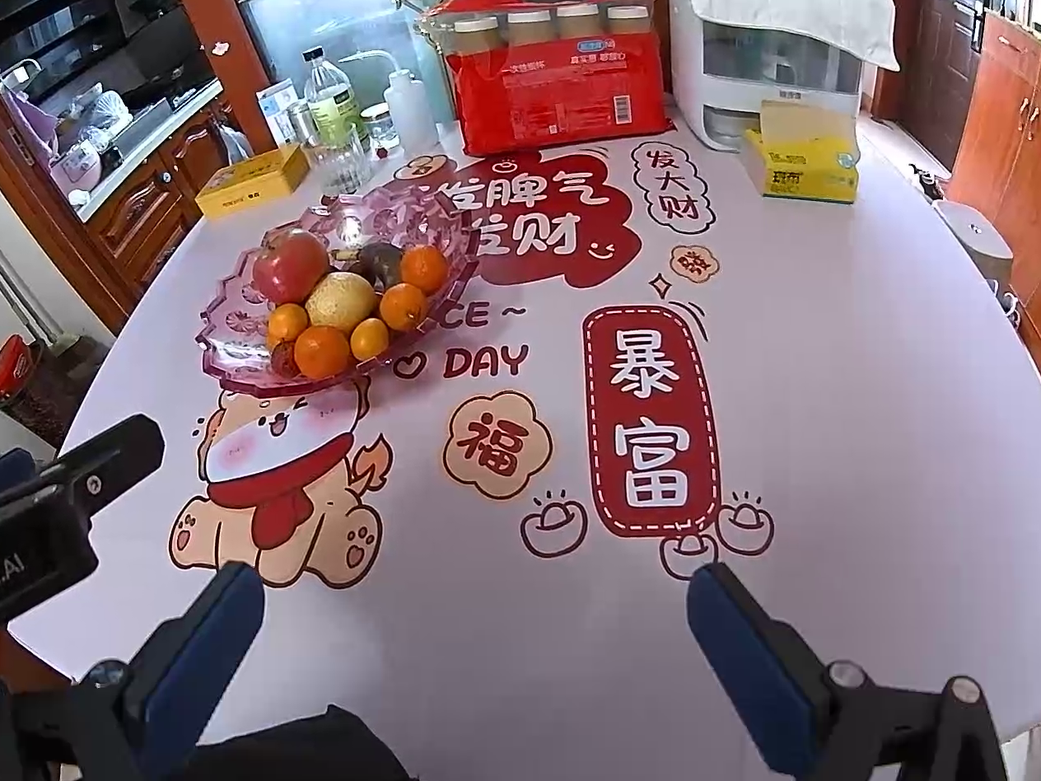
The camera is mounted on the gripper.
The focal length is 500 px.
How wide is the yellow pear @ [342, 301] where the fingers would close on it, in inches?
Approximately 2.3 inches

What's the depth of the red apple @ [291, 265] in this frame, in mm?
Approximately 383 millimetres

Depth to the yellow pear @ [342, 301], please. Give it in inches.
Approximately 15.7 inches

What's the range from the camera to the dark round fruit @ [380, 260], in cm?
Approximately 46.1 centimetres

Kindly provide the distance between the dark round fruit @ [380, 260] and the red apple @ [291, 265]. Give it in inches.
Approximately 4.0 inches

